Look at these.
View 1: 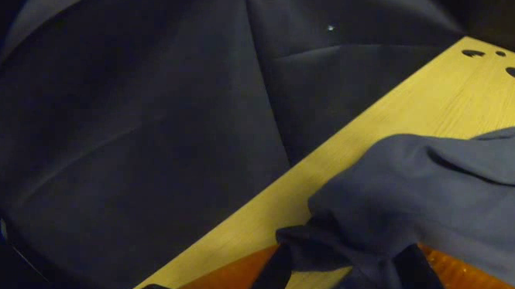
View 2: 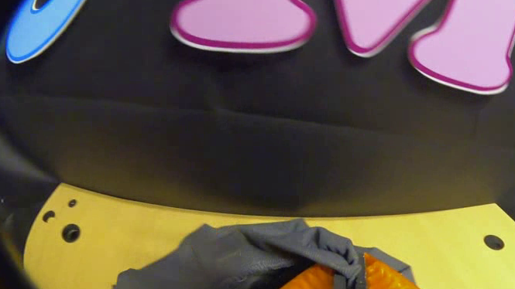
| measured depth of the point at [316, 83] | 21.1 centimetres |
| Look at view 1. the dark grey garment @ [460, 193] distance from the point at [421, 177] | 3.4 centimetres |
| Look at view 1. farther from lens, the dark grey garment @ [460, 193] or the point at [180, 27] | the point at [180, 27] |
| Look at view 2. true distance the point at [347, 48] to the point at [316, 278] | 19.3 centimetres |
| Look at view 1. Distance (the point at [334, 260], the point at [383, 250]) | 3.0 centimetres |
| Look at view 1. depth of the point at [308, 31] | 45.3 centimetres |
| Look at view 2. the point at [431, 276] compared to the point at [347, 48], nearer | the point at [347, 48] |
